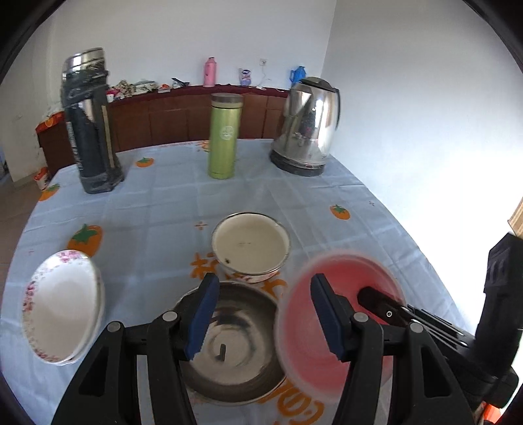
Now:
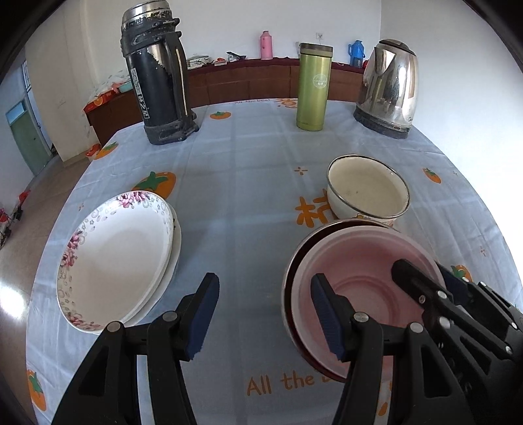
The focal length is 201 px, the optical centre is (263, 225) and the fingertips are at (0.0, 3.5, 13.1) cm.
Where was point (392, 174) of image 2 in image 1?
[277, 227]
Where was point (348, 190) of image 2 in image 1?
[241, 242]
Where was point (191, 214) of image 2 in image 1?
[113, 269]
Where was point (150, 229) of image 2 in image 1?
[83, 283]
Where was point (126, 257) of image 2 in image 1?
[69, 304]
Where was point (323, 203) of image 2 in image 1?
[215, 258]
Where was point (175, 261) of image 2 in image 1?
[101, 311]
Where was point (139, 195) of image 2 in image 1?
[74, 254]
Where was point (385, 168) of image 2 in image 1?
[271, 221]
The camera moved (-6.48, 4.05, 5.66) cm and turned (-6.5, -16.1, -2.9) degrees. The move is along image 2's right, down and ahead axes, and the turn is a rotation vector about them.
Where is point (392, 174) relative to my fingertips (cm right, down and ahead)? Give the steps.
Match in image 1: (277, 227)
Lens distortion: too large to triangulate
Depth ≈ 21.7 cm
Right of the camera ≈ 16.7 cm
Down from the camera ≈ -6.6 cm
Offset = (right, down, depth) − fingertips = (16.7, -6.6, 21.7) − (0.0, 3.5, 13.1) = (16.7, -10.1, 8.6) cm
Between the fingers? no
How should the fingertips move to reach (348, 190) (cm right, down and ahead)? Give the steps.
Match in image 1: (241, 242)
Lens distortion: too large to triangulate
Depth ≈ 25.3 cm
Right of the camera ≈ 11.5 cm
Down from the camera ≈ -4.7 cm
Offset = (right, down, depth) − fingertips = (11.5, -4.7, 25.3) − (0.0, 3.5, 13.1) = (11.5, -8.2, 12.2) cm
Between the fingers? no
